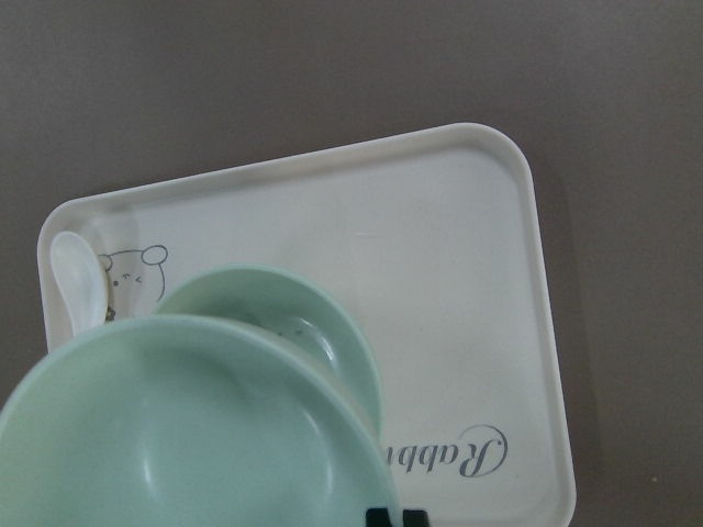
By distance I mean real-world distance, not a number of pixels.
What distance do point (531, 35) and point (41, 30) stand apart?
0.318m

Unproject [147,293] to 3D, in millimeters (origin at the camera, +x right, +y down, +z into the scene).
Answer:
(-130, 20, 321)

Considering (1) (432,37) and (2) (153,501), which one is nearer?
(2) (153,501)

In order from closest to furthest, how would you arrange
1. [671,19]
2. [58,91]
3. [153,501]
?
[153,501], [671,19], [58,91]

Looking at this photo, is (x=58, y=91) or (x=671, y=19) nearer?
(x=671, y=19)

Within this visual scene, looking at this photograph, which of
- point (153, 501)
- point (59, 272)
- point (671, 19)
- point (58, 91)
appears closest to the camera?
point (153, 501)

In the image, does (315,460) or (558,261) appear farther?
(558,261)

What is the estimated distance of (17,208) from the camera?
0.350m

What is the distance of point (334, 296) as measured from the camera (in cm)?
28.8

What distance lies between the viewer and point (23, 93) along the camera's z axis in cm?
34.8

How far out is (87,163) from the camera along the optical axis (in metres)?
0.334

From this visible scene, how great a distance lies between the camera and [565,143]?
25.8cm

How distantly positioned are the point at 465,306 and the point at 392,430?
7.9 cm

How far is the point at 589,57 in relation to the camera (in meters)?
0.254

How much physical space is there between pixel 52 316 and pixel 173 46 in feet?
0.624

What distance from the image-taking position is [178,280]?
315 mm

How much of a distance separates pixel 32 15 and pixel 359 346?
318mm

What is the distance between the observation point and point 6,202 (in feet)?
1.158

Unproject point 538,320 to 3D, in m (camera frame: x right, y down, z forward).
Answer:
(0.095, 0.030, 0.258)

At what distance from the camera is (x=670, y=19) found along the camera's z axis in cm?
24.5

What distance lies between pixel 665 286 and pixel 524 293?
0.214ft

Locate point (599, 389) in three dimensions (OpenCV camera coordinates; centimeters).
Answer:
(12.3, 6.4, 25.4)

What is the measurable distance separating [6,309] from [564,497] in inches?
14.66
